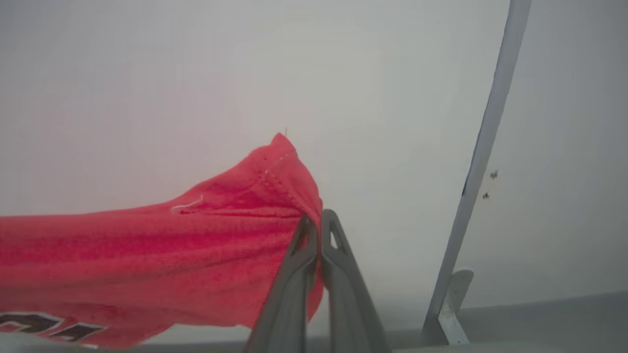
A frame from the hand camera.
depth from camera for point <230, 111>
Tell me briefly.
24.3 centimetres from the camera.

between point <51, 199> and point <360, 63> which is further from camera
Tell me briefly.
Looks like point <51, 199>.

depth check: point <56, 162> beyond point <99, 81>?
Yep.

Please tell me the depth of point <397, 162> as seen from the camera. Tell me briefly.
Somewhere near 27.9 centimetres.

Depth to point <261, 124>, please. Tell me briefly.
That's 25.1 centimetres.

dist point <99, 81> to point <261, 124>? Tell me briefly.
It comes to 15.8 centimetres.

